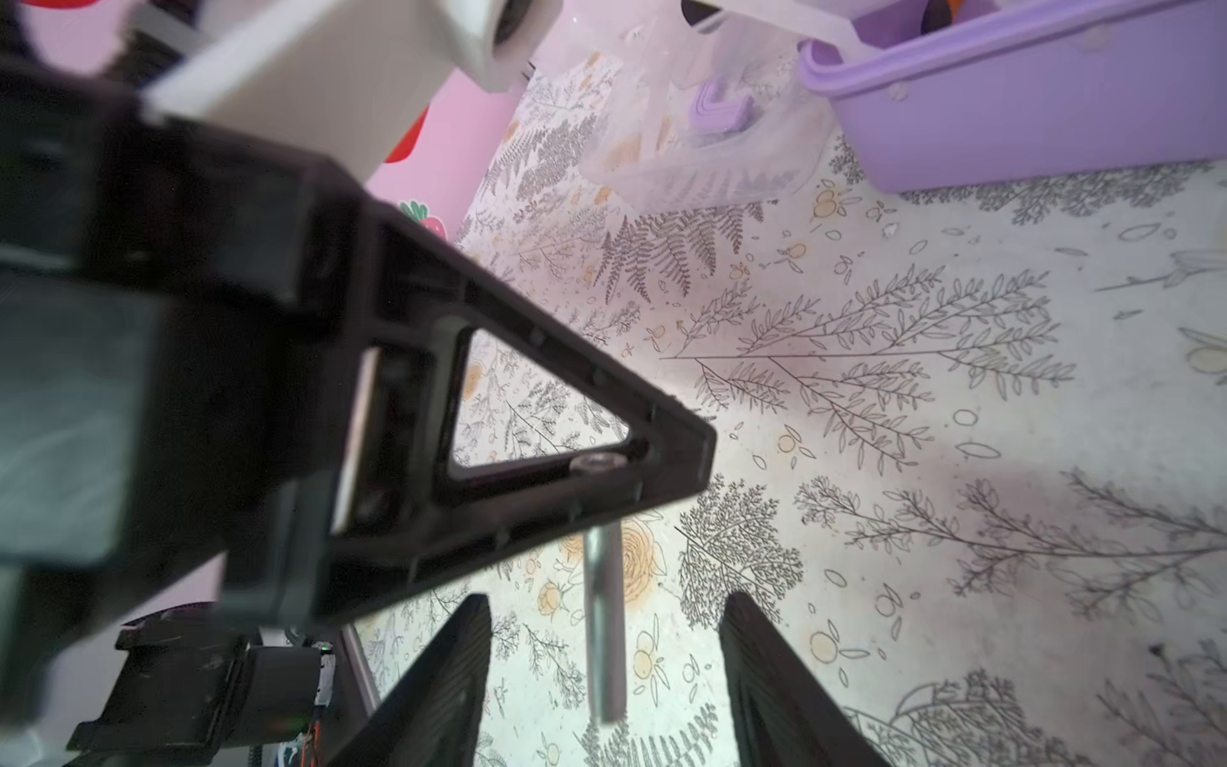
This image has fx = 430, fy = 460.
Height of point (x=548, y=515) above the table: 12.4 centimetres.
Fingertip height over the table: 10.6 centimetres.
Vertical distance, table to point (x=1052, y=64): 5.4 centimetres.
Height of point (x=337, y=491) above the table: 16.2 centimetres.
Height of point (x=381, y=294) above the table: 16.9 centimetres.
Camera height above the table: 18.6 centimetres.
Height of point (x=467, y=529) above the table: 13.9 centimetres.
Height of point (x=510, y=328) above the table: 14.8 centimetres.
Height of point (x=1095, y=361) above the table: 0.0 centimetres.
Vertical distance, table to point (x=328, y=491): 16.3 centimetres.
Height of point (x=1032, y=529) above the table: 0.0 centimetres.
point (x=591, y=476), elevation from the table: 11.8 centimetres.
